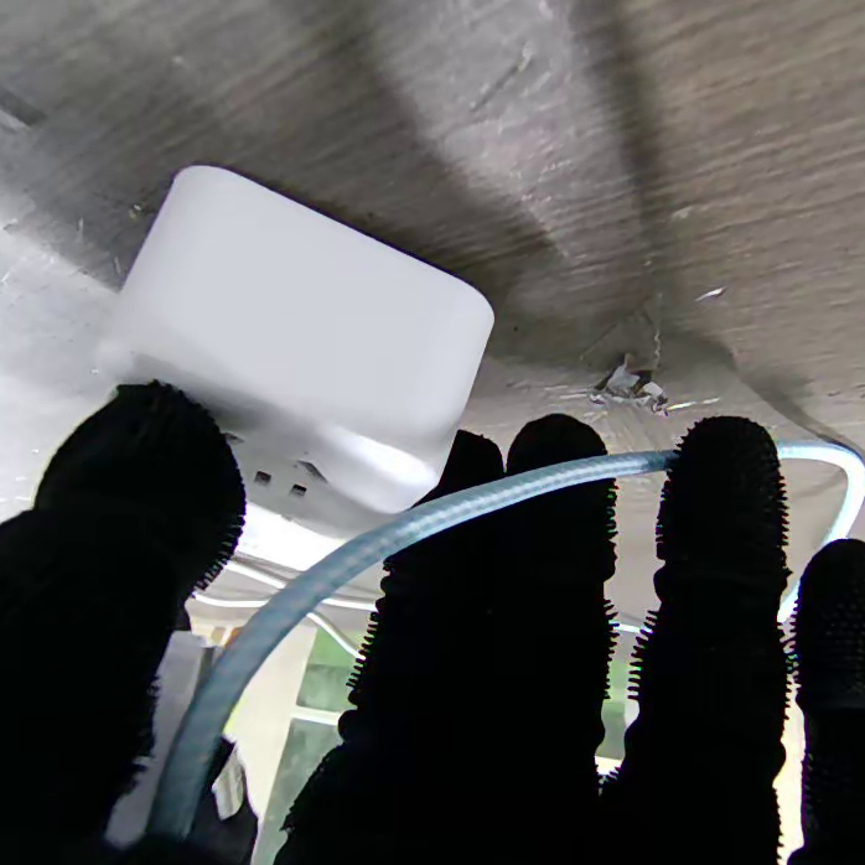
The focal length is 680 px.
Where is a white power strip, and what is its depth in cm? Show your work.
Position in the image: (299, 329)
Opposite edges: (127, 279), (453, 433)
Apparent span = √((453 - 127)² + (433 - 279)²) = 361 px
Physical span ≈ 4.4 cm
Distance = focal length · physical span / apparent span = 680 · 4.4 / 361 = 8.3 cm
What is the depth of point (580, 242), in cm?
9.2
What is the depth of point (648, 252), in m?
0.092
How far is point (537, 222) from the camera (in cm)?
9.0
